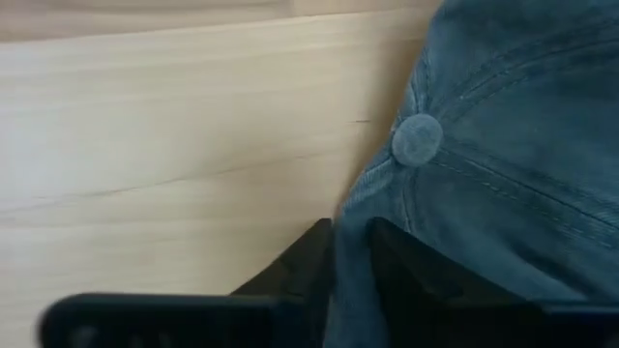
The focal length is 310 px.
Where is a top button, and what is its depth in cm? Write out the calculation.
Location: (418, 136)
Opposite edges: (404, 165), (429, 115)
Span in the image = sqrt((429 - 404)^2 + (165 - 115)^2) = 56 px
Real span ≈ 1.9 cm
Depth = focal length * real span / span in the image = 310 * 1.9 / 56 = 10.5 cm
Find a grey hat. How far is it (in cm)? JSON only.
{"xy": [490, 174], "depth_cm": 11.2}
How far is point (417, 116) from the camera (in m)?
0.105
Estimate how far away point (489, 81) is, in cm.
11.0
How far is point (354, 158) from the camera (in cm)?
10.6
